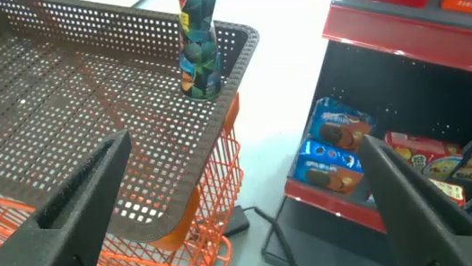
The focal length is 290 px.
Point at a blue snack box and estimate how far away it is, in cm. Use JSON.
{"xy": [329, 169], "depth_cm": 60.9}
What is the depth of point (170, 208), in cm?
27.4
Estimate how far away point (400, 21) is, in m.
0.342
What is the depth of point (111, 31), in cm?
49.6
